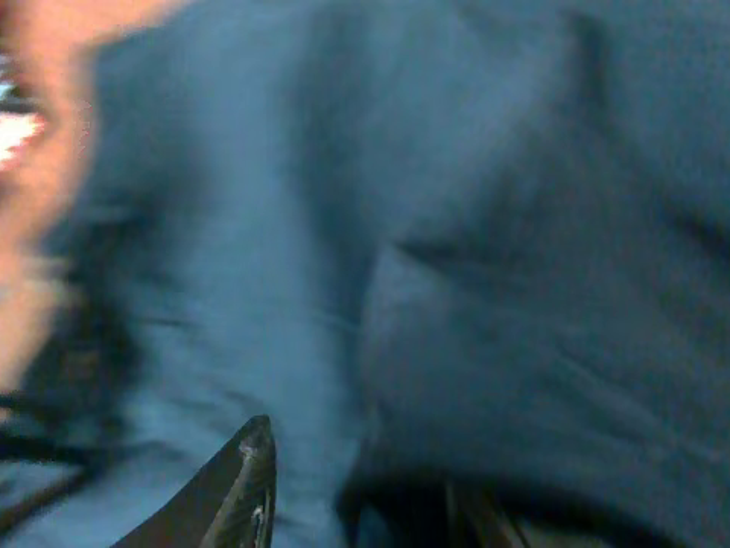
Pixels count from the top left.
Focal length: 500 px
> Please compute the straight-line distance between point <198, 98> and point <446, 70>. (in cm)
They're about 14.3cm apart.
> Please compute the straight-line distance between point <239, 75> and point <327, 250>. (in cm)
They're about 12.1cm apart.
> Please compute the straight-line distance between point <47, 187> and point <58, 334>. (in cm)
They're about 12.3cm apart.
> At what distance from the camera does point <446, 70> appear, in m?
That's 0.254m.
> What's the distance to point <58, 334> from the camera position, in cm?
It's roughly 30.2cm from the lens.
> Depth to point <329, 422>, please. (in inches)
Roughly 8.2in.
